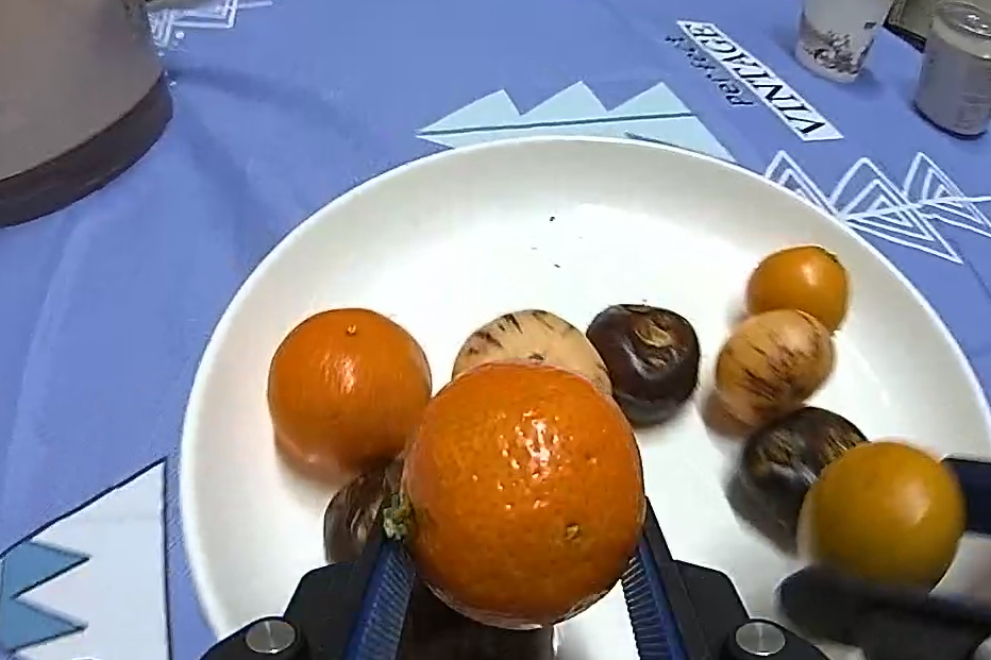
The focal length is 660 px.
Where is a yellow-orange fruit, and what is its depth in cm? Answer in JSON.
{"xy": [885, 513], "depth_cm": 11.3}
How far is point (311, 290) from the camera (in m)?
0.218
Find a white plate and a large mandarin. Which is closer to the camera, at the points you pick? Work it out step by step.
White plate: pixel (516, 198), depth ≈ 26.3 cm
Large mandarin: pixel (523, 492), depth ≈ 9.3 cm
Compare the depths: 9.3 < 26.3
Closer to the camera: large mandarin
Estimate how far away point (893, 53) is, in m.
0.477
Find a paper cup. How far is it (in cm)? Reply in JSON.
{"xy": [842, 17], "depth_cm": 38.3}
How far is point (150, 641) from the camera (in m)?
0.158
